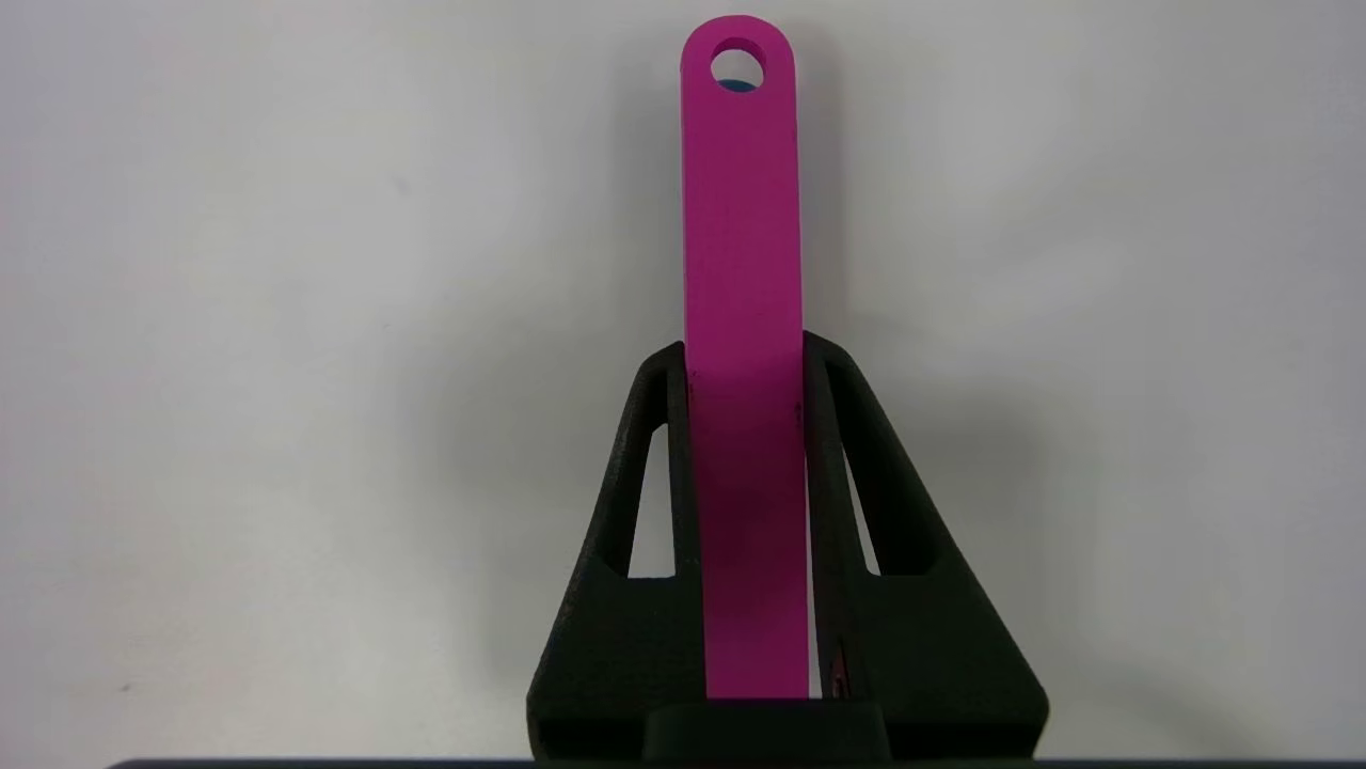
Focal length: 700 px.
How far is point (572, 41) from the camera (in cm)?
14.3
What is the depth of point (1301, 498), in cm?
13.0
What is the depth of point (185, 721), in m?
0.138
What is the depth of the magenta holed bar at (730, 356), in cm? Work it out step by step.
Actual size ~ 2.0 cm
Opposite edges: (685, 357), (801, 355)
Apparent size = sqrt((801 - 685)**2 + (357 - 355)**2) = 116 px
Depth = focal length * actual size / apparent size = 700 * 2.0 / 116 = 12.1 cm
